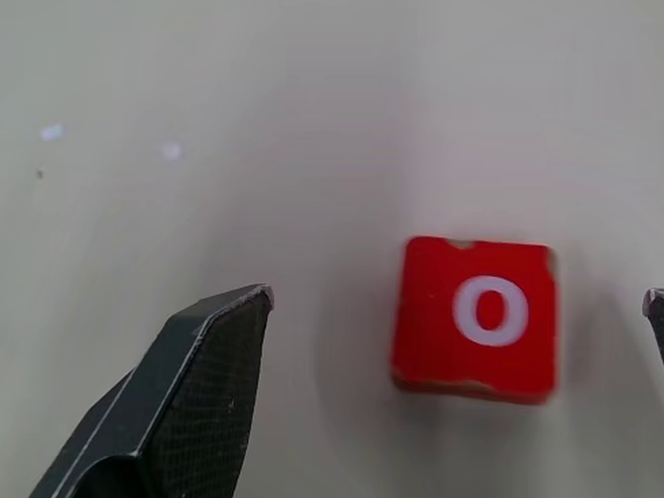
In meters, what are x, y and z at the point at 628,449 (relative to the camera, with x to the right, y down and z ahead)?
(0.055, 0.038, 0.095)

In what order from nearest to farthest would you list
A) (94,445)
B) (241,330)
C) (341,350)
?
(94,445), (241,330), (341,350)

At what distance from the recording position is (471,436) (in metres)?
0.100

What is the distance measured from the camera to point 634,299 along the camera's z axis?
0.350ft

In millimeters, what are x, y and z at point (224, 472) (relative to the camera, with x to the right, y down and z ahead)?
(-16, 33, 77)

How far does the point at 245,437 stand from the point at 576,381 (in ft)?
0.211

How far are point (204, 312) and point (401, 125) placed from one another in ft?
0.259

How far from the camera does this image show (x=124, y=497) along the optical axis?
59mm

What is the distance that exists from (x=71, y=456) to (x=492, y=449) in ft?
0.240

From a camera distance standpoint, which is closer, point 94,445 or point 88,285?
point 94,445

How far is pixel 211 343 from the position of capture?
75 millimetres

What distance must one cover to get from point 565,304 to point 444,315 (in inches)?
1.10

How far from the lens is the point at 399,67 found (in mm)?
145

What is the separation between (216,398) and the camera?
0.248ft

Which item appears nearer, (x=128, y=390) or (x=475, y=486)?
(x=128, y=390)

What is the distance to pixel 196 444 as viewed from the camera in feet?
0.226

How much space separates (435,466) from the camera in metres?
0.099

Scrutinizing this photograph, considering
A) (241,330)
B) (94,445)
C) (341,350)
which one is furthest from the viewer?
(341,350)

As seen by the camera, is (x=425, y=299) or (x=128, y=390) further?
(x=425, y=299)

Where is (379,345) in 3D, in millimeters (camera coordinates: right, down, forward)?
(10, 20, 109)

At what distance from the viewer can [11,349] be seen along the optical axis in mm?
123

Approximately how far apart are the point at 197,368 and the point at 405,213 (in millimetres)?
68

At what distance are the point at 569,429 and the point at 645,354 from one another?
0.022m
